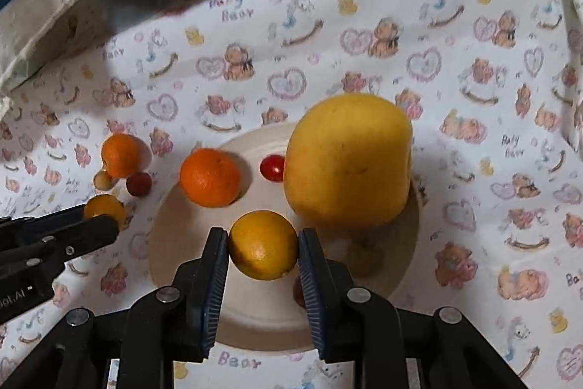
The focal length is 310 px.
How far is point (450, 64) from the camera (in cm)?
23.8
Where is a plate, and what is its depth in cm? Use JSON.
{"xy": [261, 314], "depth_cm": 17.6}
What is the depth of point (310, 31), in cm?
23.8
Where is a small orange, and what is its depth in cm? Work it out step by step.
Pixel: (208, 173)
Edges: (179, 178), (240, 178)
Apparent size = 240 − 179 = 61 px
Real size ≈ 4.9 cm
Distance from the camera = focal length × real size / apparent size = 310 × 4.9 / 61 = 24.9 cm
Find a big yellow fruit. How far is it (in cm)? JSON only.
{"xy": [347, 159], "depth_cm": 15.2}
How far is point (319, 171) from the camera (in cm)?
15.9
